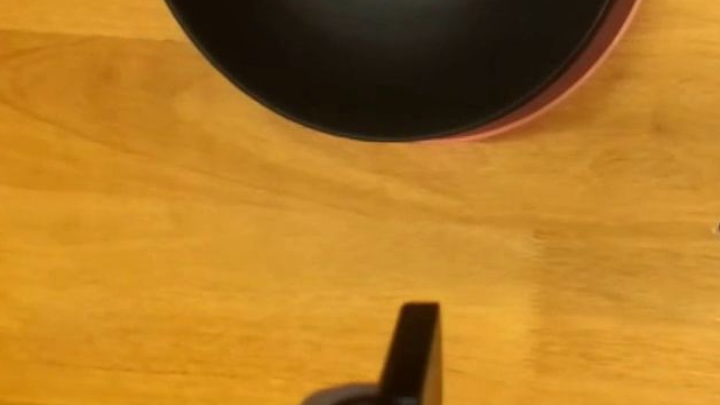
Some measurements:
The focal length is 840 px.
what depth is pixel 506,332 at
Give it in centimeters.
Depth: 41 cm.
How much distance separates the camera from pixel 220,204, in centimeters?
That's 43 cm.
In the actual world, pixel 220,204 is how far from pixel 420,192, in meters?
I'd say 0.10 m.
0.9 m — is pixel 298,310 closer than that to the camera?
Yes
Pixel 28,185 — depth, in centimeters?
45 cm.
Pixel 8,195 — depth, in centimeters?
The camera is 45 cm from pixel 8,195.
